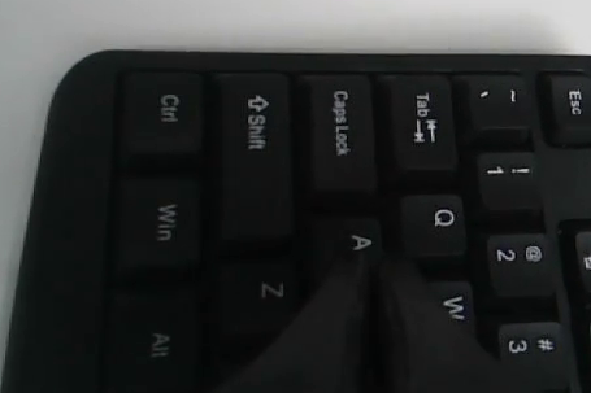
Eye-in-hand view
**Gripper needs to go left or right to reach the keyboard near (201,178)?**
left

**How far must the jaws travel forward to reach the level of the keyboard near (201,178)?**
about 25 mm

